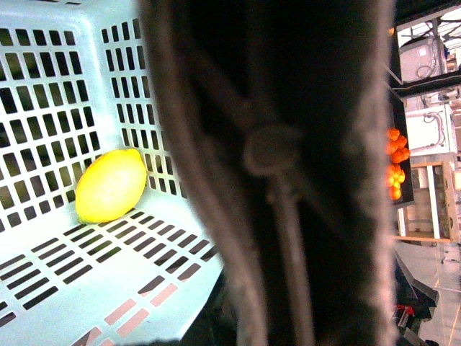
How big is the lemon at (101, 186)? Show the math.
Real span ≈ 7.3 cm
Edges: (76, 188), (146, 184)
Span in pixels = √((146 − 76)² + (188 − 184)²) = 70 px
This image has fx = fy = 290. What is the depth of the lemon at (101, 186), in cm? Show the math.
Distance = focal length × real span ÷ span in pixels = 290 × 7.3 ÷ 70 = 30.2 cm
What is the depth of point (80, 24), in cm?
28.8
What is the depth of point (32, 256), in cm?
27.6
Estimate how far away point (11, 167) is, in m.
0.268
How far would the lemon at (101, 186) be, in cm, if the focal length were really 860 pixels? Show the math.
Distance = focal length × real span ÷ span in pixels = 860 × 7.3 ÷ 70 = 89.7 cm
